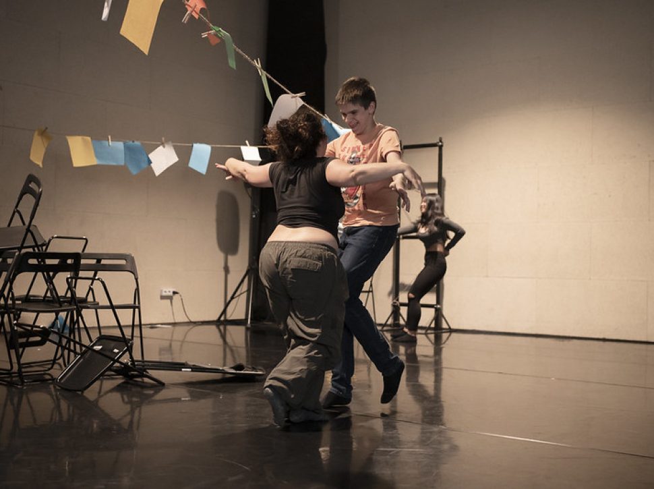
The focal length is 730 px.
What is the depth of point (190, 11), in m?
4.047
